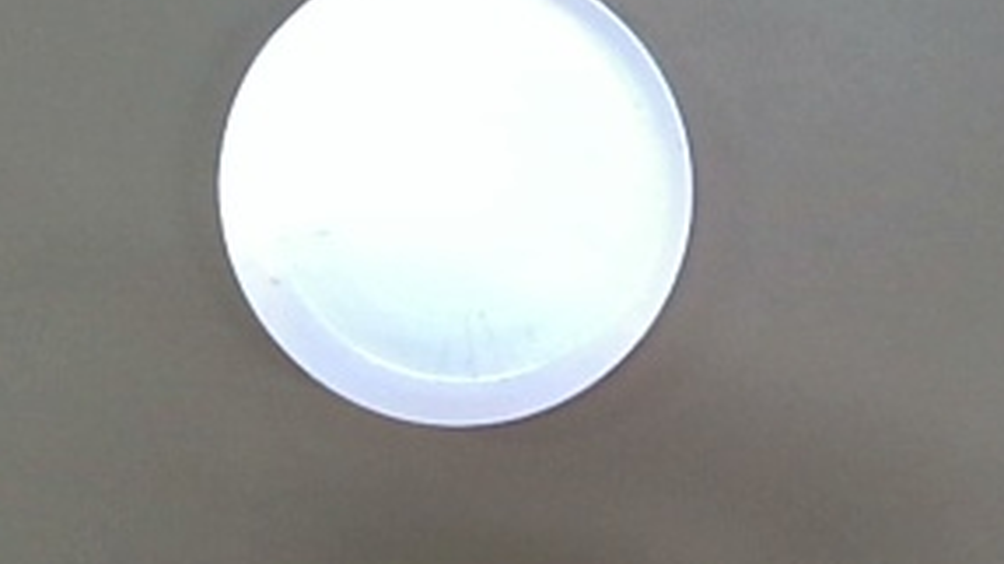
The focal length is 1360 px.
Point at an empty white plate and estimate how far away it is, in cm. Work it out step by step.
Pixel: (453, 187)
Opposite edges: (218, 189), (690, 189)
Size in pixels = 690 − 218 = 472 px
True size ≈ 18.6 cm
Distance from the camera = focal length × true size / size in pixels = 1360 × 18.6 / 472 = 53.6 cm
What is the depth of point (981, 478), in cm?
54.2
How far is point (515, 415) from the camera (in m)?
0.537
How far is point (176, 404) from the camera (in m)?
0.558
